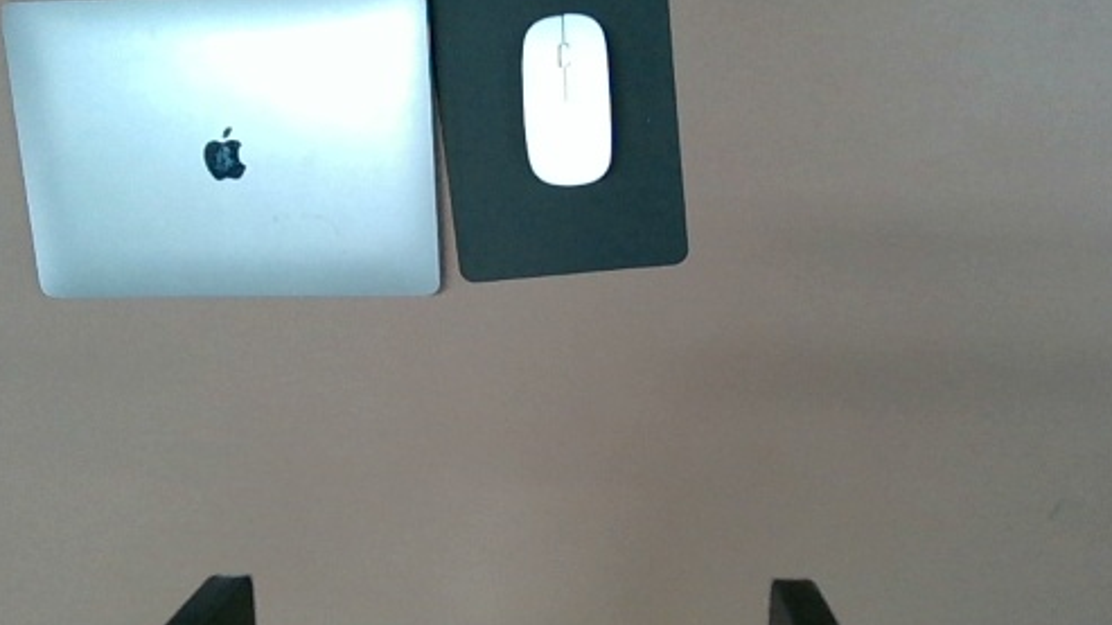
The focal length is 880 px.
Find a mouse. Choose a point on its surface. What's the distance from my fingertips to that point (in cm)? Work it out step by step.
Where the fingertips would meet: pixel (511, 624), depth ~ 16.4 cm
Mouse: pixel (567, 53), depth ~ 58.6 cm
Ahead = object depth - fingertip depth = 58.6 - 16.4 = 42.2 cm
Right of the fingertips ~ 1.1 cm
Down from the fingertips ~ -22.4 cm
Distance = sqrt(ahead**2 + right**2 + down**2) = sqrt(42.2**2 + 1.1**2 + (-22.4)**2) = 47.8 cm
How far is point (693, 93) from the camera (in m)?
0.598
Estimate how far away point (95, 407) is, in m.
0.670
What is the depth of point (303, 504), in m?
0.675
